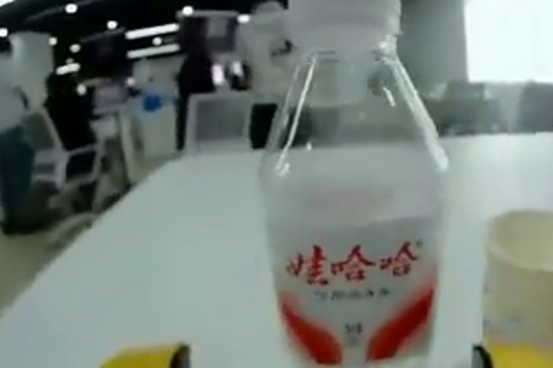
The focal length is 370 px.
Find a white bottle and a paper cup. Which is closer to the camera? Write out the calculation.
White bottle: at (354, 158), depth: about 8.6 cm
Paper cup: at (550, 301), depth: about 11.5 cm
Comparison: 8.6 < 11.5
Closer: white bottle
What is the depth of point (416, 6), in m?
5.24
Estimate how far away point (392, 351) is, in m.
0.10
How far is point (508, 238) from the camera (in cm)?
15.4
